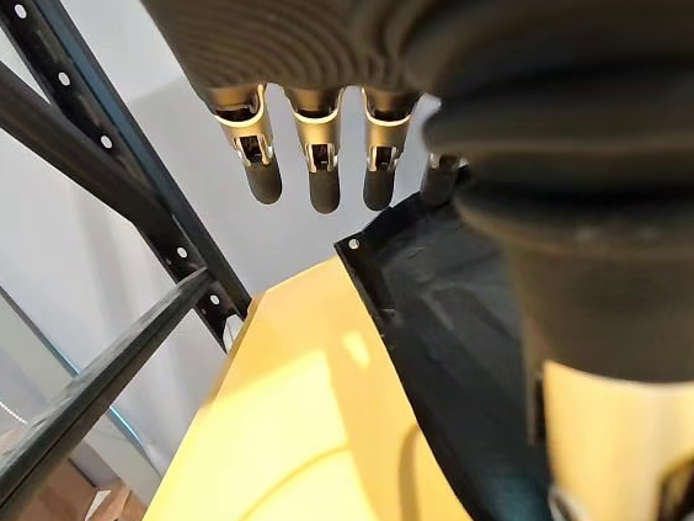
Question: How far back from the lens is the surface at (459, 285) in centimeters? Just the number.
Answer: 13.5

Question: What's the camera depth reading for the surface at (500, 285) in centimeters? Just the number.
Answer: 12.5

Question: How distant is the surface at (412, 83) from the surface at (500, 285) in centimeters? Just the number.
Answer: 8.5

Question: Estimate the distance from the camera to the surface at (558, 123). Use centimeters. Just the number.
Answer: 4.4

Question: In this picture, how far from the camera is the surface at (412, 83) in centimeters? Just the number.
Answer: 6.1

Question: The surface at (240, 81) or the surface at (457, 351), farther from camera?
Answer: surface at (457, 351)

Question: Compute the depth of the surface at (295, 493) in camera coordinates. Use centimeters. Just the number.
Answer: 14.0

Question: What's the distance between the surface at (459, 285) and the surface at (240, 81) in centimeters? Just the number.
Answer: 9.7

